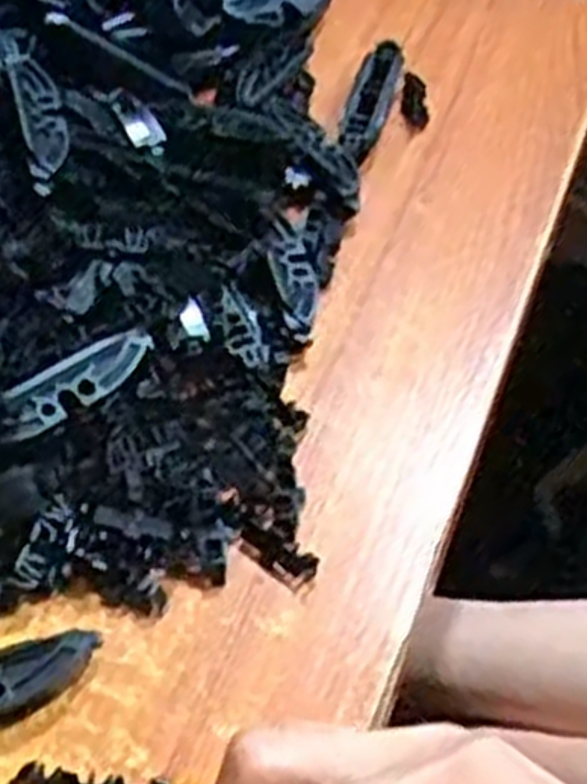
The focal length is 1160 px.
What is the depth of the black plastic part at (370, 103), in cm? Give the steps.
Opposite edges: (394, 42), (348, 156)
Physical size ≈ 5.8 cm
Size in pixels = √((394 − 348)² + (156 − 42)²) = 123 px
Distance from the camera = focal length × physical size / size in pixels = 1160 × 5.8 / 123 = 54.7 cm
